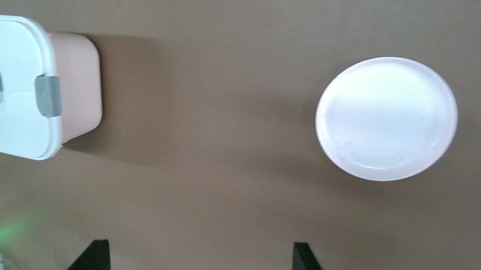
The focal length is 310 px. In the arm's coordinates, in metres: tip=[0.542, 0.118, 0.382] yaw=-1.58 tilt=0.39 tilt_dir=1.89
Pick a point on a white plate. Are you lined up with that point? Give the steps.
White plate: at (386, 114)
Spot straight below the gripper: (300, 119)
Offset right in the image ≈ 0.125 m
Offset up in the image ≈ 0.017 m
Image right, in the arm's axes = (cos(yaw), sin(yaw)) = (cos(-1.58), sin(-1.58)) = (-0.009, -1.000)
Image up, in the arm's axes = (-sin(yaw), cos(yaw)) = (1.000, -0.009)
Move = offset right × image right + offset up × image up = 0.125 × (-0.009, -1.000) + 0.017 × (1.000, -0.009) = (0.016, -0.125) m
Goal = tip + move = (0.542, 0.118) + (0.016, -0.125) = (0.558, -0.007) m
Length of the move = √(0.016² + (-0.125)²) = 0.126 m
Lined up (within 0.02 m)? 0.126 ≥ 0.02, so no
